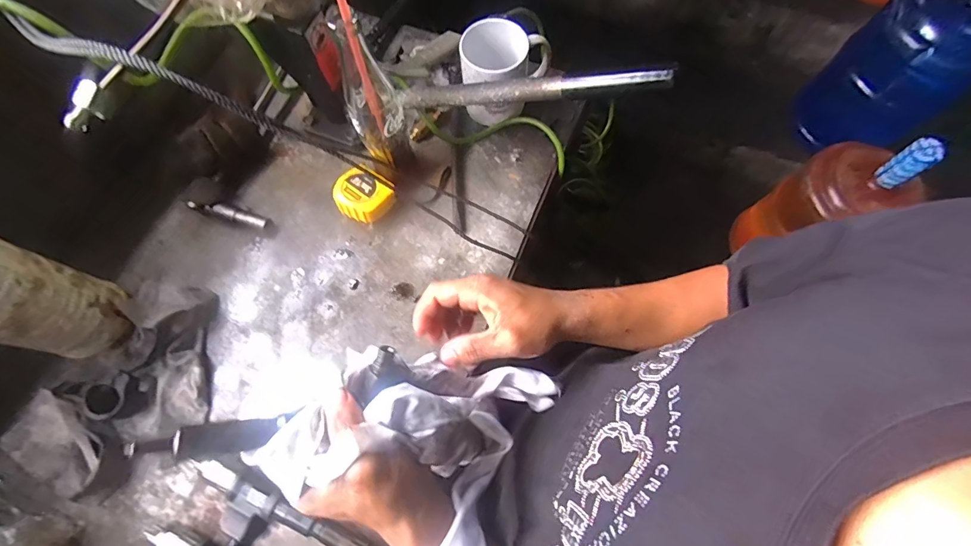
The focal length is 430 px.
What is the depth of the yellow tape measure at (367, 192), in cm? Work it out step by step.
Edge pixels: (337, 179), (387, 212)
Actual span: about 7.4 cm
Span in pixels = sqrt((387 - 337)^2 + (212 - 179)^2) = 60 px
Distance = focal length * actual span / span in pixels = 430 * 7.4 / 60 = 53.0 cm
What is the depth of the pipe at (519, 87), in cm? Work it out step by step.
Edge pixels: (398, 99), (675, 79)
Actual span: about 27.4 cm
Span in pixels = sqrt((675 - 398)^2 + (99 - 79)^2) = 278 px
Distance = focal length * actual span / span in pixels = 430 * 27.4 / 278 = 42.4 cm
